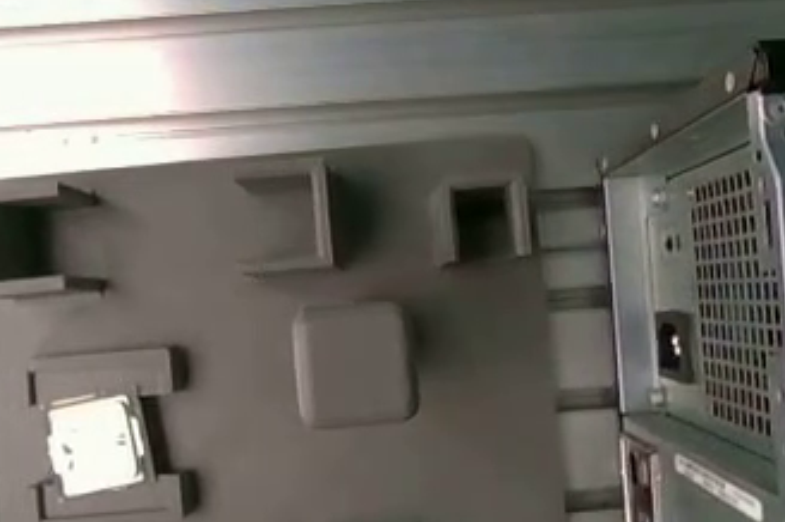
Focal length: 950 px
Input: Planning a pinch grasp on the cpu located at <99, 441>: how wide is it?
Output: Side to side, the width of the cpu located at <99, 441> is about 0.037 m.
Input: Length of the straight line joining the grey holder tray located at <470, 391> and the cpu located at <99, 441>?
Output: Measured point to point, the grey holder tray located at <470, 391> and the cpu located at <99, 441> are 0.141 m apart.
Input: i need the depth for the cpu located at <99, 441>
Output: The camera depth at the cpu located at <99, 441> is 0.352 m.
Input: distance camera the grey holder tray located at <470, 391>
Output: The camera is separated from the grey holder tray located at <470, 391> by 0.368 m.
